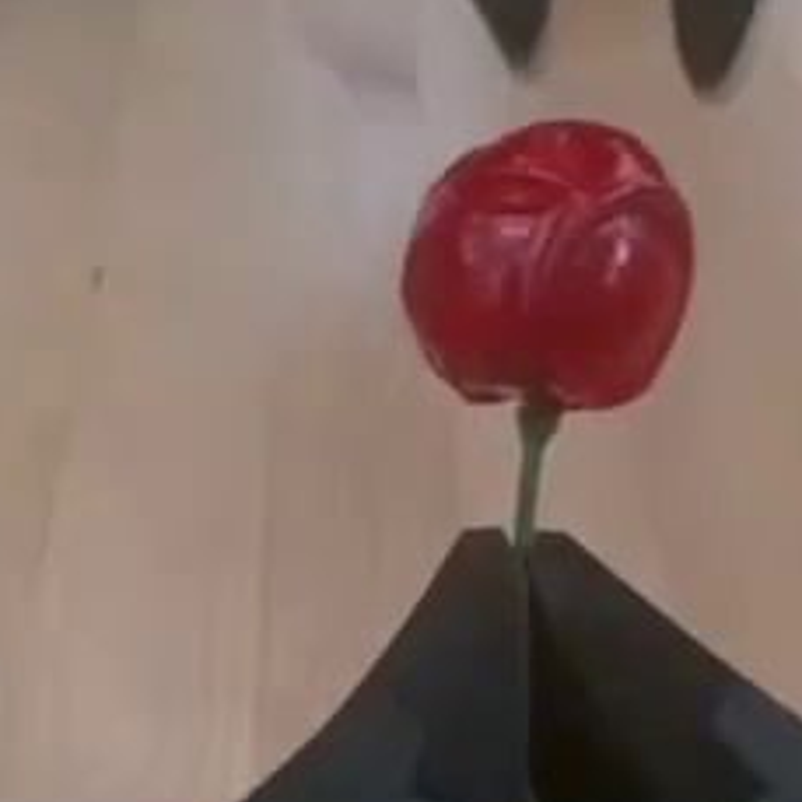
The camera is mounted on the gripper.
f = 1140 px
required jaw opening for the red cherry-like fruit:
26 millimeters
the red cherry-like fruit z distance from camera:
96 millimeters
